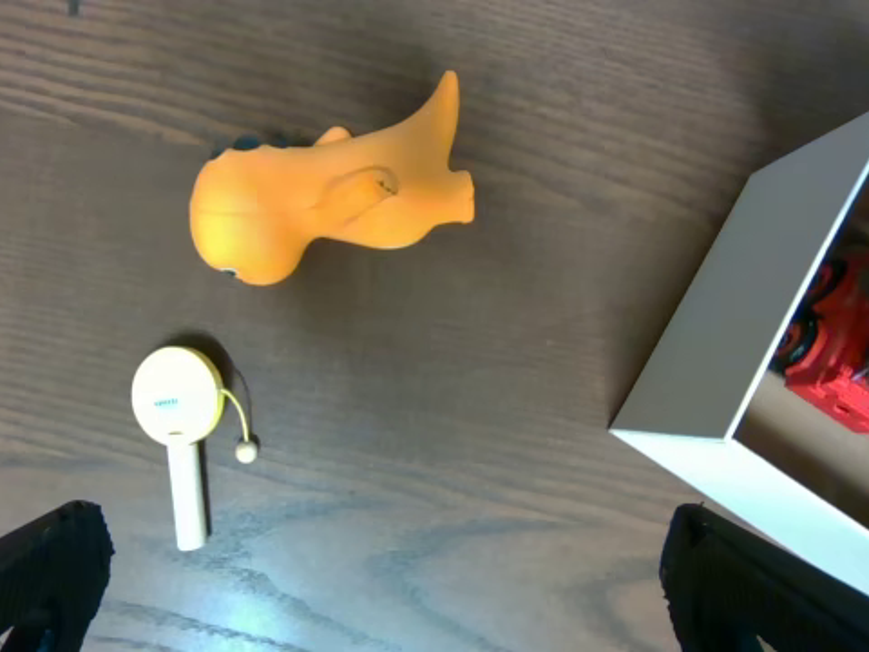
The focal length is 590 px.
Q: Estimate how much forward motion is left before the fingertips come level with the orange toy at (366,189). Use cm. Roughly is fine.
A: About 19cm along the axis.
